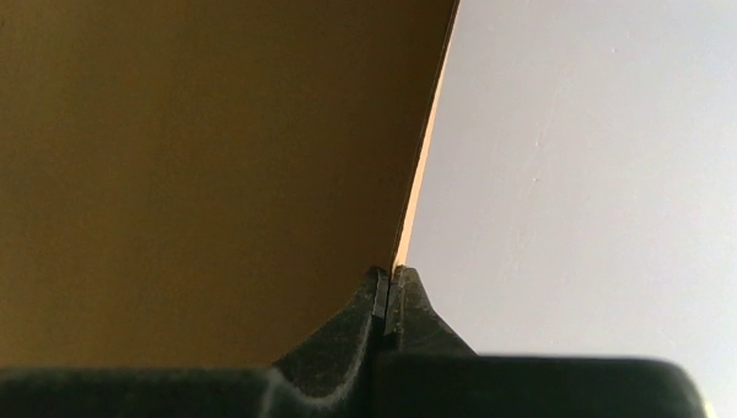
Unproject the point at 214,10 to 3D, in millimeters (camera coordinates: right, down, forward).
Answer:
(-53, -69, 191)

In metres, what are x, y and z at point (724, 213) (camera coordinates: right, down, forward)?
(0.402, 0.005, 0.563)

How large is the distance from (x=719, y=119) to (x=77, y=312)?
61.7cm

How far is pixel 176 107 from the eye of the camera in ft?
0.630

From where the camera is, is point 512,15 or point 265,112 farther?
point 512,15

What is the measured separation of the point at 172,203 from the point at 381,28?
9.5cm

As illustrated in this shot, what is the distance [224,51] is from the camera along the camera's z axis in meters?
0.191

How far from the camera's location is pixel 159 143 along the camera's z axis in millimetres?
193

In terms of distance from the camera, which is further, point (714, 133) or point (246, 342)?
point (714, 133)

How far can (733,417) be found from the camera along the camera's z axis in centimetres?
59.9

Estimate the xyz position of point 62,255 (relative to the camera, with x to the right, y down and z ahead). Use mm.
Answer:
(-107, 16, 196)

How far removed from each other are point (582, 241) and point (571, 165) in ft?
0.293

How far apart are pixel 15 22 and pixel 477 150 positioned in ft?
1.544

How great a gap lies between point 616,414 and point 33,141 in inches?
8.46

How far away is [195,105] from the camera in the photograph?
0.191m

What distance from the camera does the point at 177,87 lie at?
0.630 feet

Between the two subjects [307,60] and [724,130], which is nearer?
[307,60]

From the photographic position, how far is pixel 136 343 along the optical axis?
7.71 inches

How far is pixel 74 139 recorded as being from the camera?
7.71 inches

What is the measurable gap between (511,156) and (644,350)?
0.282m

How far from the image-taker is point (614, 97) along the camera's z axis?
1.849 ft
